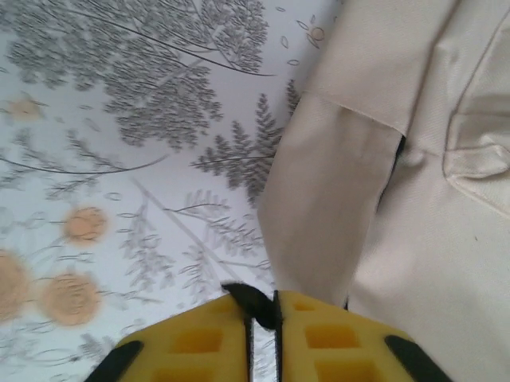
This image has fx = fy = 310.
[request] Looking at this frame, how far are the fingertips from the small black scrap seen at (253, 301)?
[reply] 18 mm.
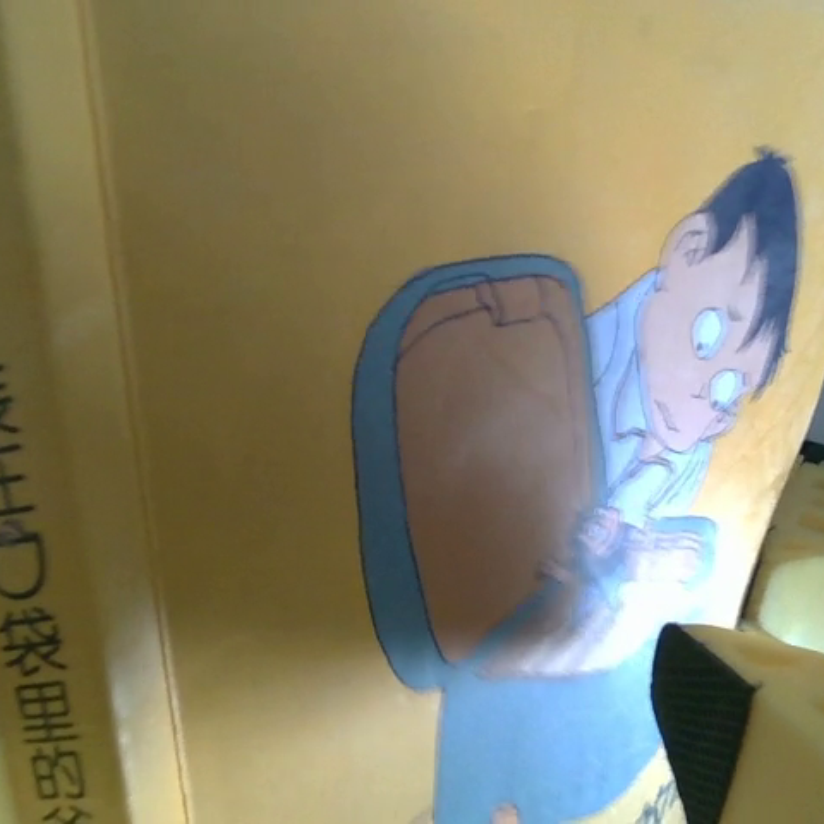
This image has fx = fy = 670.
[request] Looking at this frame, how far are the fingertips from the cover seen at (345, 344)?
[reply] 49 mm.
